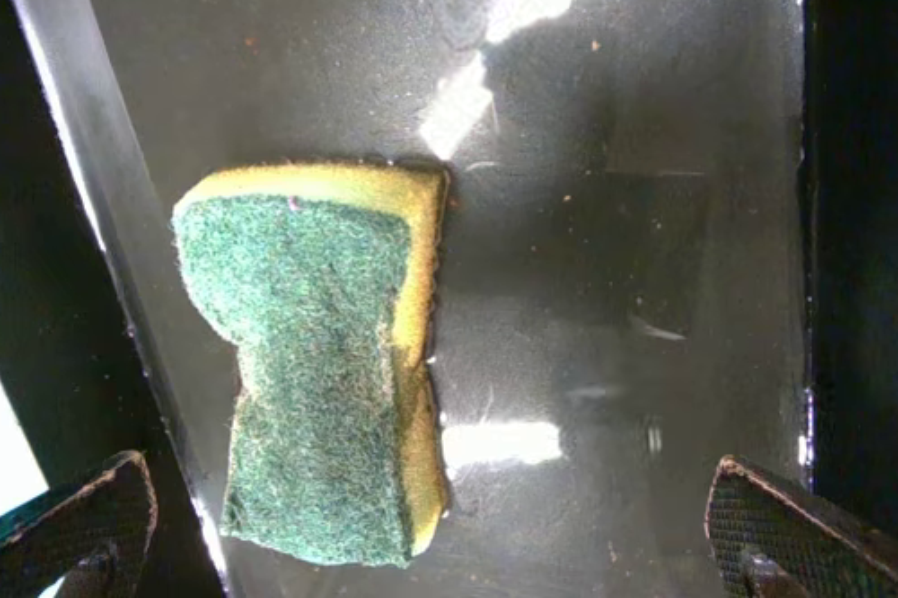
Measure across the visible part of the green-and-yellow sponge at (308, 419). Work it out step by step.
Real span ≈ 9.5 cm
Edges: (307, 164), (310, 562)
Span in pixels = √((310 - 307)² + (562 - 164)²) = 398 px
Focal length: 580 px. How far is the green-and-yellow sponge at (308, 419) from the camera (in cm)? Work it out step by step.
Depth = focal length × real span / span in pixels = 580 × 9.5 / 398 = 13.8 cm
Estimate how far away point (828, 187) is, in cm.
11.6
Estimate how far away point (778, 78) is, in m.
0.116
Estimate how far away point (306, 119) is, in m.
0.135
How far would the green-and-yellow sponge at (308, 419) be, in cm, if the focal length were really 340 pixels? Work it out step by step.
Depth = focal length × real span / span in pixels = 340 × 9.5 / 398 = 8.1 cm
